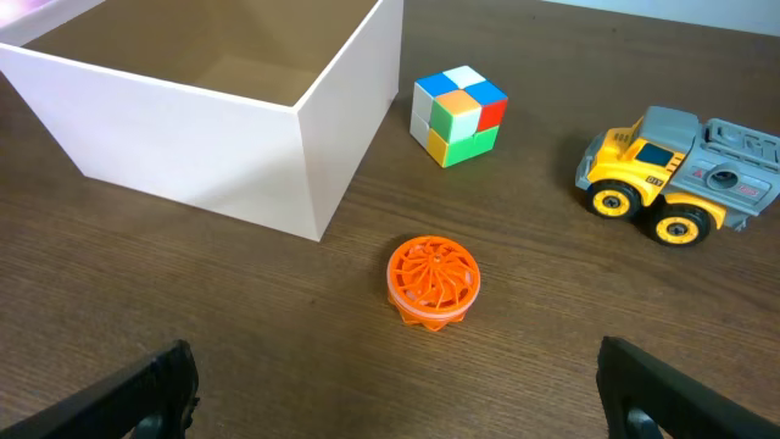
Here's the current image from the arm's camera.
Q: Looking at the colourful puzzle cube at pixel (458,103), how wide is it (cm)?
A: 7.7 centimeters.
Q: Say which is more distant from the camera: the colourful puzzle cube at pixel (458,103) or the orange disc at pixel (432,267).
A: The colourful puzzle cube.
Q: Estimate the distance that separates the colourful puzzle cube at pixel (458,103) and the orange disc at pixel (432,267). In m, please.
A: 0.126 meters.
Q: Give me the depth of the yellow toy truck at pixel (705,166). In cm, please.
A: 23.2 centimeters.
